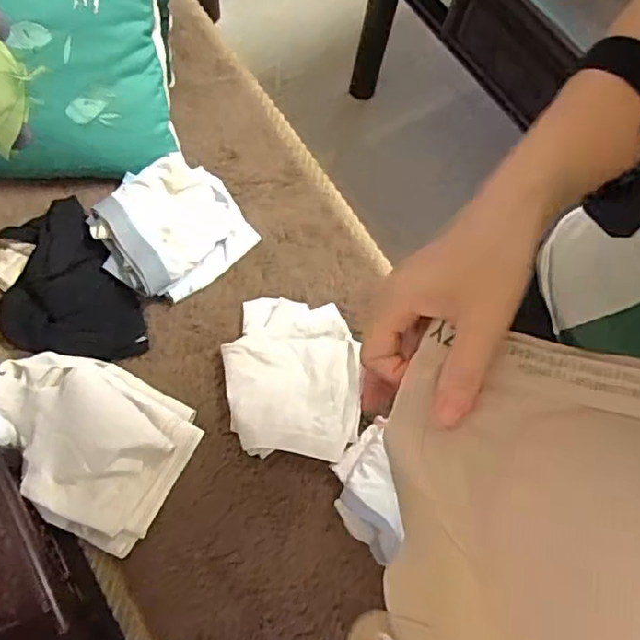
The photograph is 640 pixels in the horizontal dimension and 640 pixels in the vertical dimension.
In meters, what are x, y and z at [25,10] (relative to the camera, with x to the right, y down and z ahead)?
(-0.340, -0.356, 0.660)

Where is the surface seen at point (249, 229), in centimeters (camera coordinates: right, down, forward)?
(-9.6, -12.0, 79.3)

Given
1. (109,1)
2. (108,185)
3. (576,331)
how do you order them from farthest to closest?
(108,185), (109,1), (576,331)

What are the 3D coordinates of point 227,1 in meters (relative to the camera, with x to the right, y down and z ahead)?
(-0.227, -0.773, 1.441)

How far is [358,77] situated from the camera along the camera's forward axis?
133.8 cm

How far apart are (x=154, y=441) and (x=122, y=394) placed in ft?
0.231

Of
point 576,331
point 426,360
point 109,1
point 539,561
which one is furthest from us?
point 109,1

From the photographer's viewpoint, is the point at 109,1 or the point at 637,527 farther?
the point at 109,1

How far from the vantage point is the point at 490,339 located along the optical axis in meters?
0.339

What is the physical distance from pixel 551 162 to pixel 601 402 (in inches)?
5.05

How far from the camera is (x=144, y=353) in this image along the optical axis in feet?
2.425

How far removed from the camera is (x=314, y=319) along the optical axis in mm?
744

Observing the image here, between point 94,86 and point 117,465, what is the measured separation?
18.05 inches

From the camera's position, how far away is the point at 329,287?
79.3 centimetres

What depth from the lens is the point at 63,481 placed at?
654mm

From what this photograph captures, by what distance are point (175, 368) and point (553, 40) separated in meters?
0.684

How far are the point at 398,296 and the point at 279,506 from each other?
1.432 feet

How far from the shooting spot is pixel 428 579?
31.7 centimetres

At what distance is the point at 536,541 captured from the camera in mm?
312

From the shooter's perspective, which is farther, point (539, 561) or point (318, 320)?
point (318, 320)

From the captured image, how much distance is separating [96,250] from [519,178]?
1.923ft

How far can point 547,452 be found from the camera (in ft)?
1.066
